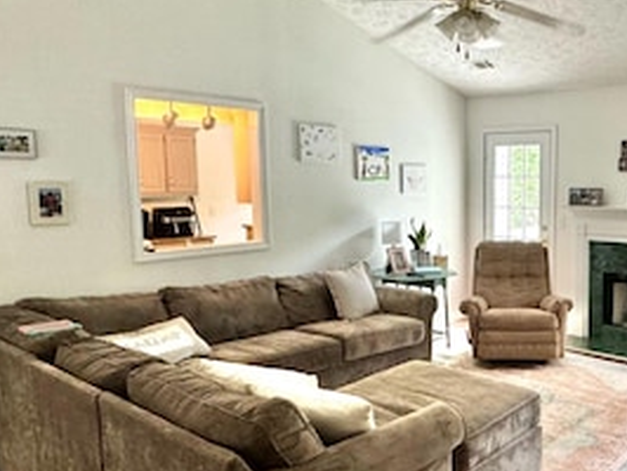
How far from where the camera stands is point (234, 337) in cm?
448

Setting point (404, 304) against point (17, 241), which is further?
point (404, 304)

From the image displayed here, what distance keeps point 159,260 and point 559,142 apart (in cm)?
366

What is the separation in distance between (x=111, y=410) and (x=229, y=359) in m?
1.64

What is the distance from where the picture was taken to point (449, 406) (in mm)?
2516

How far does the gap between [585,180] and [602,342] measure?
154 centimetres

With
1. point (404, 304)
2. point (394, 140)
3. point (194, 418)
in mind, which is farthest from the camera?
point (394, 140)

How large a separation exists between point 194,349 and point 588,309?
357cm

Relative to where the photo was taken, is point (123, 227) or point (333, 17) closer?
point (123, 227)

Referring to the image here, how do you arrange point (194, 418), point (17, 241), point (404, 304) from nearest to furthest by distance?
point (194, 418)
point (17, 241)
point (404, 304)

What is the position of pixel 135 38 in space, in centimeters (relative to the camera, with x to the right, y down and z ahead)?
(-101, -120, 437)

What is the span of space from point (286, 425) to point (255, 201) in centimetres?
321

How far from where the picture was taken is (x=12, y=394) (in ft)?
10.8

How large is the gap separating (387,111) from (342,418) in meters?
4.02

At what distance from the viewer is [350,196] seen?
5.57 metres

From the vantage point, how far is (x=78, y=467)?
270 cm

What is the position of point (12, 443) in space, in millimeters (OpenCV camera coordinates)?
(-1307, 973, 3379)

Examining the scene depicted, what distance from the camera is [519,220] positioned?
6.23 m

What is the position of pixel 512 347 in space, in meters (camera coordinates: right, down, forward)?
(1.61, 0.91, 4.85)

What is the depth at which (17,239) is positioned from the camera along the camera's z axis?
4090 millimetres

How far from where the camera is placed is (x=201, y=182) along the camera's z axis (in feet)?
22.4

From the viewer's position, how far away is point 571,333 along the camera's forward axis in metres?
5.62

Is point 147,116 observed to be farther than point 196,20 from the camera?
Yes
